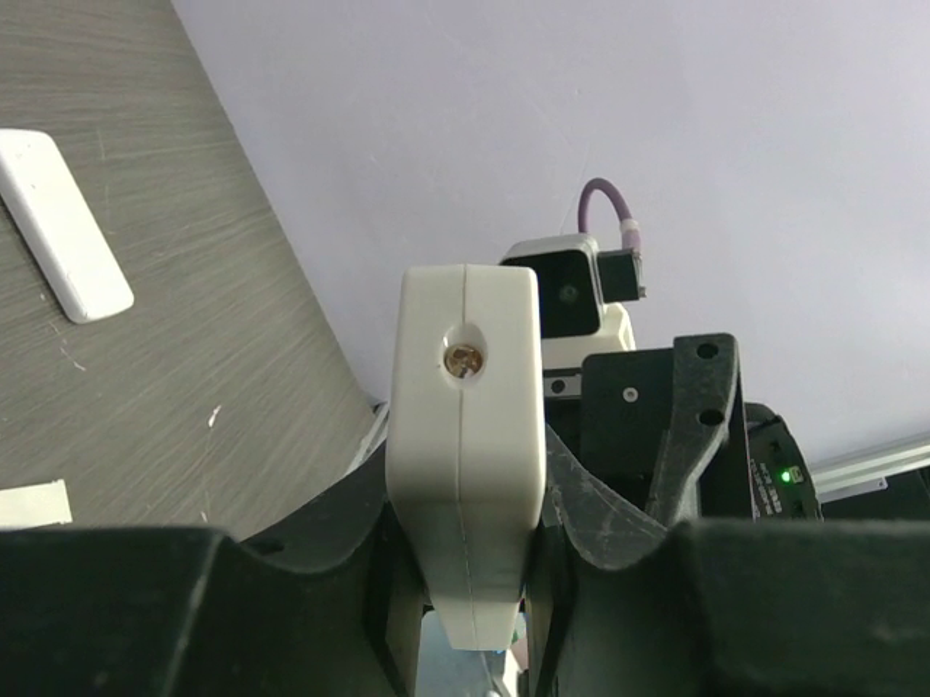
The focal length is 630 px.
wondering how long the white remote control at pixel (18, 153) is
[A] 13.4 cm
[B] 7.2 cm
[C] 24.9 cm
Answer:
A
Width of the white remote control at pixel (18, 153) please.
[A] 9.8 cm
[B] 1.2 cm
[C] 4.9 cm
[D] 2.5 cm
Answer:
C
